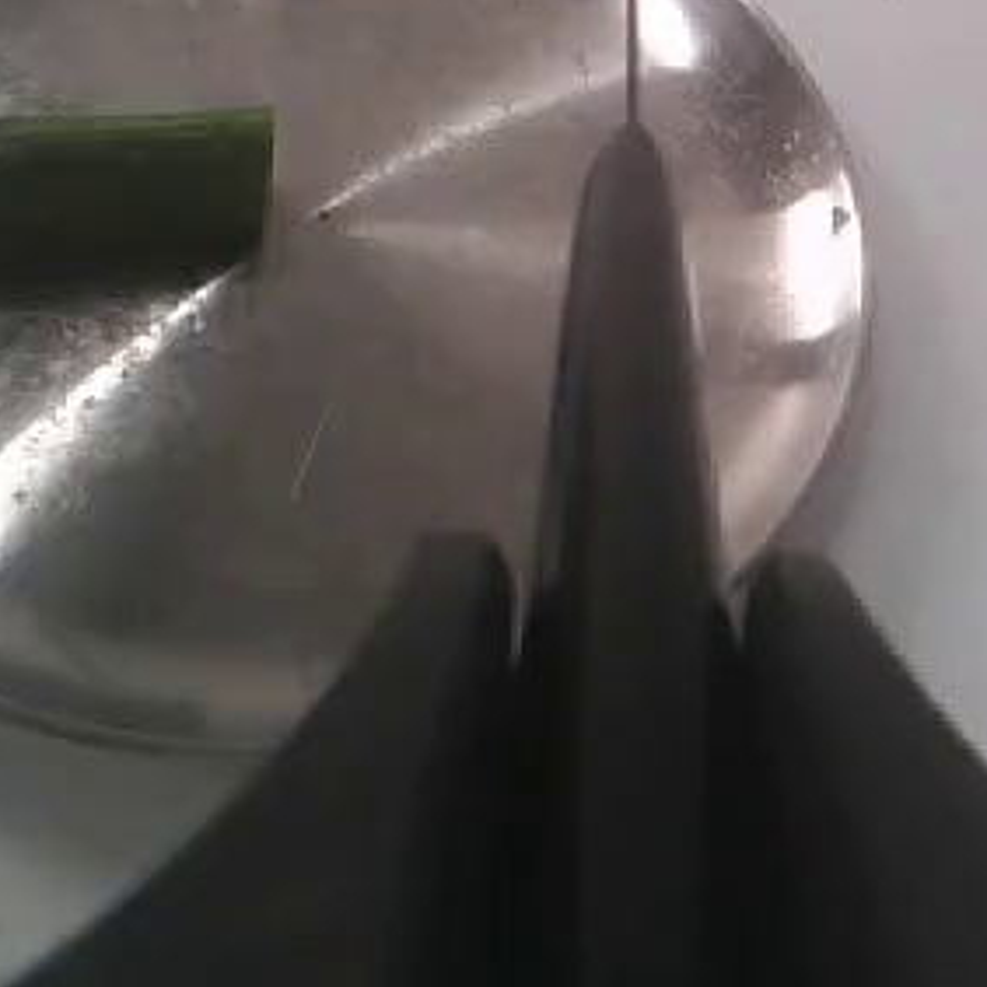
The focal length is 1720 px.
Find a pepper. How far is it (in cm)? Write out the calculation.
Location: (99, 180)
Opposite edges: (0, 116), (4, 259)
Size in the image = √((4 - 0)² + (259 - 116)²) = 143 px
True size ≈ 3.2 cm
Distance = focal length · true size / size in the image = 1720 · 3.2 / 143 = 38.5 cm
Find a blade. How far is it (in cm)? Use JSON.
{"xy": [628, 43], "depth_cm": 46.2}
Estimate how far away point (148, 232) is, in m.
0.395
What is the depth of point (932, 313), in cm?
44.4
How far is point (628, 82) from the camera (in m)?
0.455
